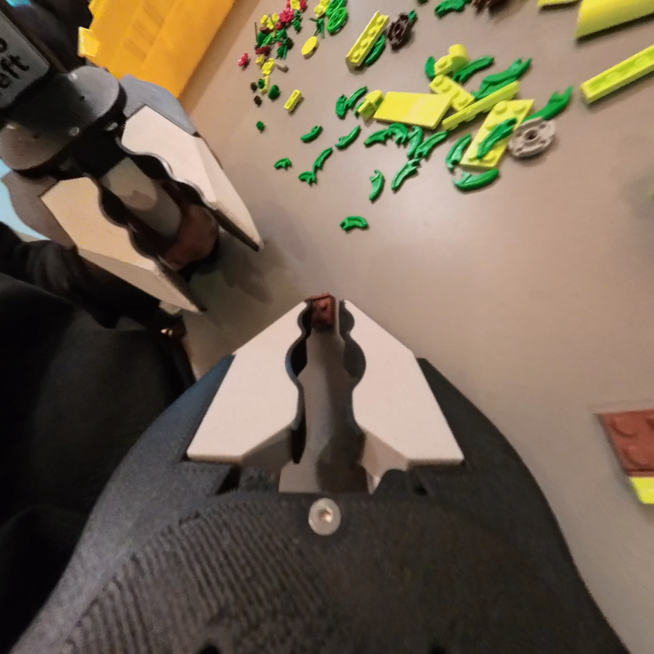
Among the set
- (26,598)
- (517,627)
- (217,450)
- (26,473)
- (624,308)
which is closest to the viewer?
(517,627)

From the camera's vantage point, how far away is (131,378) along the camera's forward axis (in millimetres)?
216

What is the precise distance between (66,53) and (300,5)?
2.167 ft

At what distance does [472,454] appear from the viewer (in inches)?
2.54

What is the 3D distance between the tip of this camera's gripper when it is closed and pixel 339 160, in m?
0.11

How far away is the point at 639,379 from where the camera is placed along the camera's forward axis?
0.288 feet

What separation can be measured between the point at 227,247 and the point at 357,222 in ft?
0.44

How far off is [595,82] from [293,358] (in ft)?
0.53

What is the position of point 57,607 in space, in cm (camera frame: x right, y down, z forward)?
(-4.2, 4.4, 4.3)

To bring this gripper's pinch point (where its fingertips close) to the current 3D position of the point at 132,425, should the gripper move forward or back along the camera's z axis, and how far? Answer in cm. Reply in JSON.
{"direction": "forward", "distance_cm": 4.4}

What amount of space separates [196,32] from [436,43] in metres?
0.39

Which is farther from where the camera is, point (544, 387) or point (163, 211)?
point (163, 211)

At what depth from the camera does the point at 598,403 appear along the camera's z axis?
92mm

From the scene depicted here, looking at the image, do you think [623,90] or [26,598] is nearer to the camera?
[623,90]

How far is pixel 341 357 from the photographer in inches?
5.95

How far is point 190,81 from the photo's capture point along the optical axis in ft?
1.30

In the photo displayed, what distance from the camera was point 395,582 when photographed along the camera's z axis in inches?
1.67

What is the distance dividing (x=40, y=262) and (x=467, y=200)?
41.2 centimetres

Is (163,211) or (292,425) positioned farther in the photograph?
(163,211)

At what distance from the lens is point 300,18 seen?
0.26 meters

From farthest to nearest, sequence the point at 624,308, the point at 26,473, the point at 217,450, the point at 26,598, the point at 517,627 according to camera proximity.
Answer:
the point at 26,473, the point at 26,598, the point at 624,308, the point at 217,450, the point at 517,627

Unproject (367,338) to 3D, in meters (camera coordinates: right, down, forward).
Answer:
(0.015, 0.004, 0.103)

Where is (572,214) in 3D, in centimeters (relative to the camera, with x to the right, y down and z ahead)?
(9.6, -4.4, 10.8)

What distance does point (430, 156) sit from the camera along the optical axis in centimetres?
14.9

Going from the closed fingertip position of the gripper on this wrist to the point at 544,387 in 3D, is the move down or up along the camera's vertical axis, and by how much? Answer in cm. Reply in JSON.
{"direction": "down", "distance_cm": 3.7}

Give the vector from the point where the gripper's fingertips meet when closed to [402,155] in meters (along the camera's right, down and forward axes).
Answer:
(0.044, -0.085, 0.007)

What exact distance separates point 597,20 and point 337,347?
17.7cm
